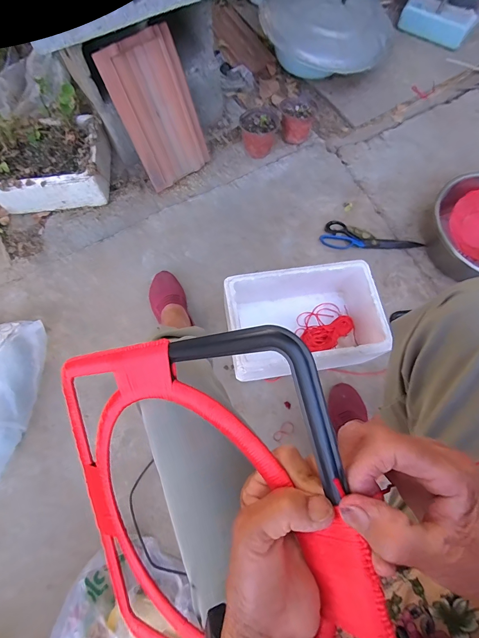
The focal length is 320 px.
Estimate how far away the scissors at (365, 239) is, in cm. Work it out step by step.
Edges: (327, 222), (422, 247)
Actual span across the line of sight ≈ 28.5 cm
Span in pixels = √((422 - 327)² + (247 - 222)²) = 98 px
Depth = focal length · actual span / span in pixels = 320 · 28.5 / 98 = 93.1 cm
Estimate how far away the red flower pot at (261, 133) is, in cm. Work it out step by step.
Edges: (259, 107), (259, 158)
Actual span across the line of sight ≈ 16.4 cm
Span in pixels = 158 - 107 = 51 px
Depth = focal length · actual span / span in pixels = 320 · 16.4 / 51 = 102.9 cm
